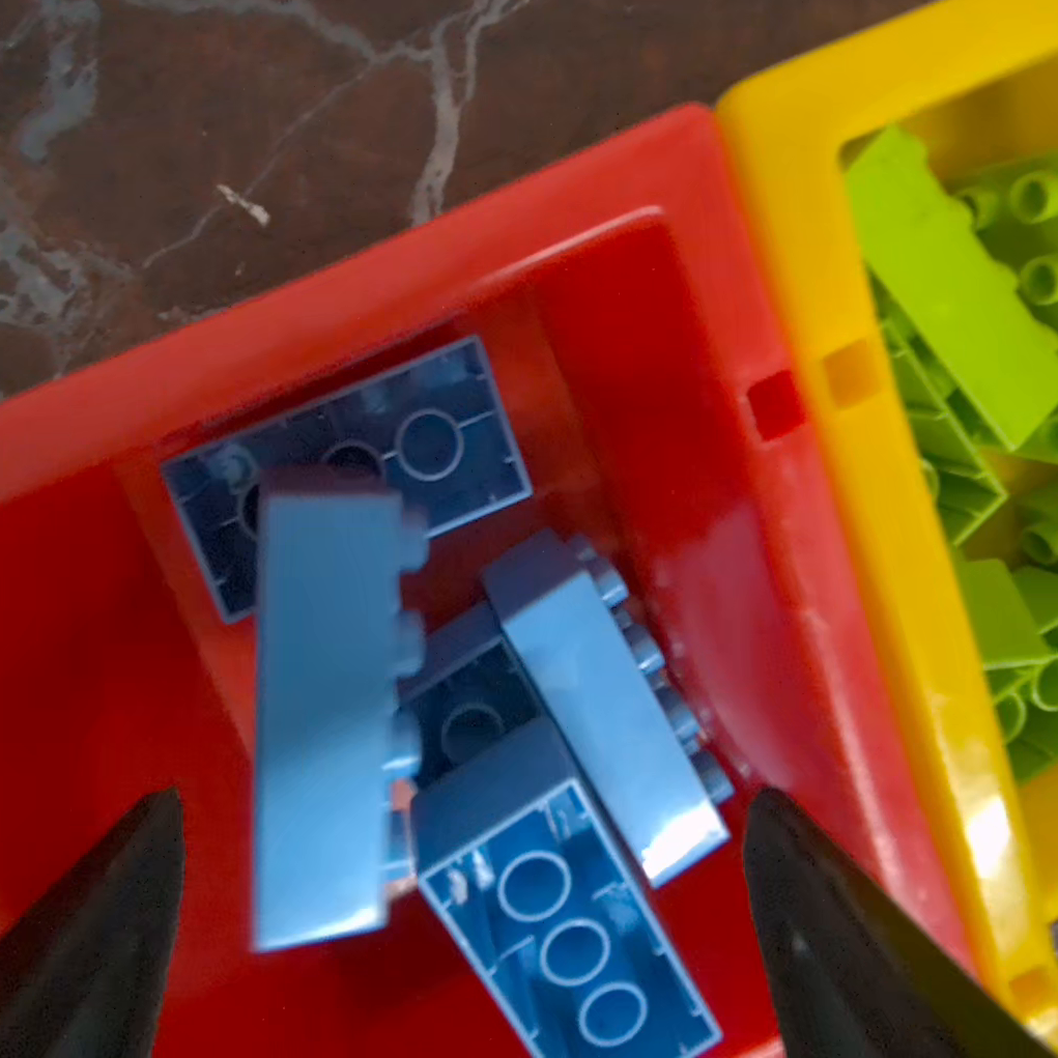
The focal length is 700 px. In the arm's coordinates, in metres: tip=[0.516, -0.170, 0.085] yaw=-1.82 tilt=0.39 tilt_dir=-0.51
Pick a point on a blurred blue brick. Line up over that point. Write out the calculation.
Blurred blue brick: at (323, 709)
Spot straight below the gripper: (431, 685)
Error right in the image ≈ -0.019 m
Error up in the image ≈ 0.011 m (as if seen from straight overhead; perspective puts the point's pixel below the landing spot)
Image right, in the arm's axes = (cos(yaw), sin(yaw)) = (cos(-1.82), sin(-1.82)) = (-0.247, -0.969)
Image up, in the arm's axes = (-sin(yaw), cos(yaw)) = (0.969, -0.247)
Move = error right · image right + error up · image up = -0.019 · (-0.247, -0.969) + 0.011 · (0.969, -0.247) = (0.015, 0.016) m
Target = tip + move = (0.516, -0.170) + (0.015, 0.016) = (0.531, -0.154) m
Length of the move = √(0.015² + 0.016²) = 0.022 m
Already lined up (within 0.02 m)? 0.022 ≥ 0.02, so no
